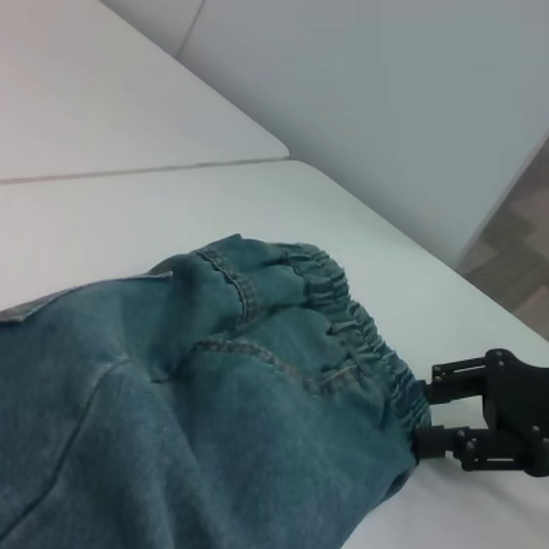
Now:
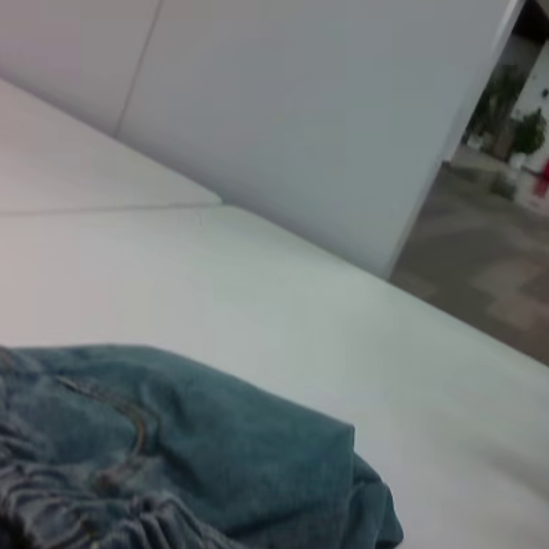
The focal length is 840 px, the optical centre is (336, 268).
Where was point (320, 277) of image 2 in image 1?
[392, 268]
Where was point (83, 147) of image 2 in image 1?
[143, 77]
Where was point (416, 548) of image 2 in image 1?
out of view
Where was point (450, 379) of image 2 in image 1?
hidden
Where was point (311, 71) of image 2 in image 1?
[408, 19]
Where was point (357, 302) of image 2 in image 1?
[432, 305]
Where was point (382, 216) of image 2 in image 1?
[464, 195]
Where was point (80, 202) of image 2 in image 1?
[141, 165]
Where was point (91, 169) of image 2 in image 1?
[152, 111]
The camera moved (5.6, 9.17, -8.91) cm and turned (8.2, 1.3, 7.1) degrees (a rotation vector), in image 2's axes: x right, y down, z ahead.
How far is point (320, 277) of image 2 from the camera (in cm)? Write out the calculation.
In image 1: (392, 268)
Lens distortion: small
Corrected for the turn = (392, 268) rotated by (-8.2, -1.3, -7.1) degrees = (380, 383)
Shift in y = 383 − 277 = 106 px
Pixels from centre = 383 − 268 = 115 px
Depth = (focal length × move down − pixels from centre × move ahead) ÷ shift = (840 × 9.17 − 115 × (-8.91)) ÷ 106 = (7702.8 − (-1024.65)) ÷ 106 = 8727.45 ÷ 106 = 82.3 cm
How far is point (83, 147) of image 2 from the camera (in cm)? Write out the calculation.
In image 1: (143, 77)
Lens distortion: small
Corrected for the turn = (143, 77) rotated by (-8.2, -1.3, -7.1) degrees = (112, 225)
Shift in y = 225 − 147 = 78 px
Pixels from centre = 225 − 268 = -43 px
Depth = (focal length × move down − pixels from centre × move ahead) ÷ shift = (840 × 9.17 − (-43) × (-8.91)) ÷ 78 = (7702.8 − 383.13) ÷ 78 = 7319.67 ÷ 78 = 93.8 cm
